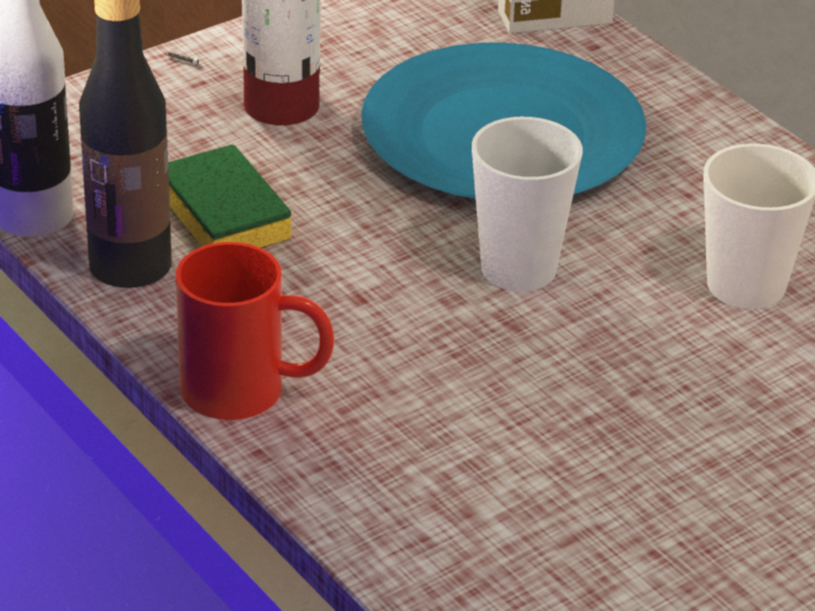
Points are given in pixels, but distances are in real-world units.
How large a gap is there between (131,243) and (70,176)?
0.10 metres

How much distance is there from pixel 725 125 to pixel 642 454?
0.41 m

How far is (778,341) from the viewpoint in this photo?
177.5cm

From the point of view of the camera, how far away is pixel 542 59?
2.03 meters

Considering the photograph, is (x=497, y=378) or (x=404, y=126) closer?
(x=497, y=378)

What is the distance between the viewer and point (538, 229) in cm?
177.2

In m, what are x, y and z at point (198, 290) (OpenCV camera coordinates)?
(-0.141, -0.010, 1.697)

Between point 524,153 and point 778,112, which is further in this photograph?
point 778,112

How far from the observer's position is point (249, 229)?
1.83 m

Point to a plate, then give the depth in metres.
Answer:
(487, 87), 2.015 metres

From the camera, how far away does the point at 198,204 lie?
6.039 feet

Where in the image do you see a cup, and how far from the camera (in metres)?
(523,198), 1.750 metres

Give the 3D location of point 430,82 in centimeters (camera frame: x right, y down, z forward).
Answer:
(1.9, -17.8, 200.7)

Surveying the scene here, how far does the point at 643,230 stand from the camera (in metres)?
1.88

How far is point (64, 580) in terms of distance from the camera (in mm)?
1404

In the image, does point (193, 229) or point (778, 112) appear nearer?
point (193, 229)

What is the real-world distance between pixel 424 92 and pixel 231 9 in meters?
1.11

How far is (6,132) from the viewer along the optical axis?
5.884 ft

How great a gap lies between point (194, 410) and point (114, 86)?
0.23 m
